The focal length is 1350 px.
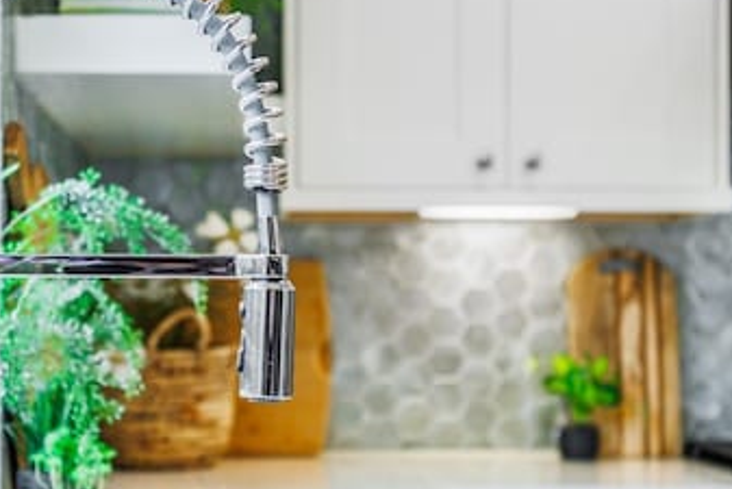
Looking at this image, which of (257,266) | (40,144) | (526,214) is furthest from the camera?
(526,214)

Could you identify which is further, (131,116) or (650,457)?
(650,457)

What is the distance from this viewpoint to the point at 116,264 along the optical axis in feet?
3.32

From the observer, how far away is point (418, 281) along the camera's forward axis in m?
2.95

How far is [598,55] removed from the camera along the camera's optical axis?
263 centimetres

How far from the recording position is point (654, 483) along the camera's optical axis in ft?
8.14

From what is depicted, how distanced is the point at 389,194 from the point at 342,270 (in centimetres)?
39

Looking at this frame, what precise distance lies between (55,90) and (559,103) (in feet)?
3.21

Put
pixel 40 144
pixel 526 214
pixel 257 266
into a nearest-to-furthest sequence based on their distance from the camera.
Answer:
1. pixel 257 266
2. pixel 40 144
3. pixel 526 214

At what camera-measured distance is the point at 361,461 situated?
278cm

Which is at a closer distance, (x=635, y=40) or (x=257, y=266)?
(x=257, y=266)

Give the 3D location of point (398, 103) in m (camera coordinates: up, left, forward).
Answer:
(0.27, -0.06, 2.60)

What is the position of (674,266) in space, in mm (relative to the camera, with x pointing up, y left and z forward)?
(-48, -679, 2984)

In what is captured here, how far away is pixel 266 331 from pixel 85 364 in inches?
24.2

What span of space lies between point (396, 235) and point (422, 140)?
40 cm

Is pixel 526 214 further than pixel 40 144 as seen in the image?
Yes

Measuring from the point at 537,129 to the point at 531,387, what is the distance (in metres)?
0.65

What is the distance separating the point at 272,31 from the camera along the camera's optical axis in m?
2.87

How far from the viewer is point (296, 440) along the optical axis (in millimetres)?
2806

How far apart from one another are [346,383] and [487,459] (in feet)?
1.15

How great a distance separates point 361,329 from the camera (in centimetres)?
294

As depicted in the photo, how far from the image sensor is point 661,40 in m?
2.64

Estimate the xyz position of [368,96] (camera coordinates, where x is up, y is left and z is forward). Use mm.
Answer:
(284, -4, 2590)
